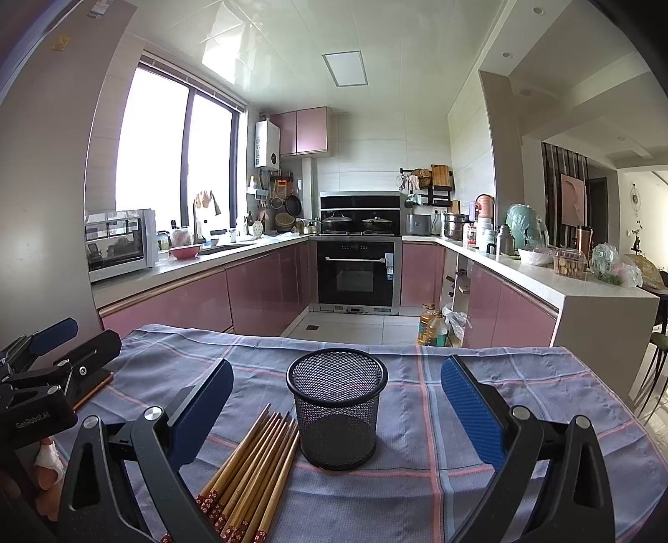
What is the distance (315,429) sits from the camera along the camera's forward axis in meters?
0.199

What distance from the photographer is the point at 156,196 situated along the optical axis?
1.355 metres

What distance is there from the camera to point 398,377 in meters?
0.349

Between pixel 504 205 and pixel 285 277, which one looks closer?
pixel 504 205

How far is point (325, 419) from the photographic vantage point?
19.0 centimetres

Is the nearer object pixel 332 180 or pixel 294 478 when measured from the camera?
pixel 294 478

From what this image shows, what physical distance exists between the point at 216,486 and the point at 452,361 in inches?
8.93

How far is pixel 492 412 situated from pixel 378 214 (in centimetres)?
274.9

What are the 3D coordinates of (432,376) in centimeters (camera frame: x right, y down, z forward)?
(14.4, 13.0, 34.7)

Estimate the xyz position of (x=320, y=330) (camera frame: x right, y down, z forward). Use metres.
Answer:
(-0.133, 0.364, 2.247)

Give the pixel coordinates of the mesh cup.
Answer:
(337, 407)

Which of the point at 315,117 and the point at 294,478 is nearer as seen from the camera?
the point at 294,478

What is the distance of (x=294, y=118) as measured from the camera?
246.1 cm

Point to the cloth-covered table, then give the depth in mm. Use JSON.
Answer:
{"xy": [417, 480], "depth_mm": 181}

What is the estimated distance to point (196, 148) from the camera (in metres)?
1.673

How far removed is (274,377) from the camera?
0.361 m

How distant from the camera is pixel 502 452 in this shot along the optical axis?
5.5cm

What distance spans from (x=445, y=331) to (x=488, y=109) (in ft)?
5.610

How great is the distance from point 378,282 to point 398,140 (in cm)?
169.3
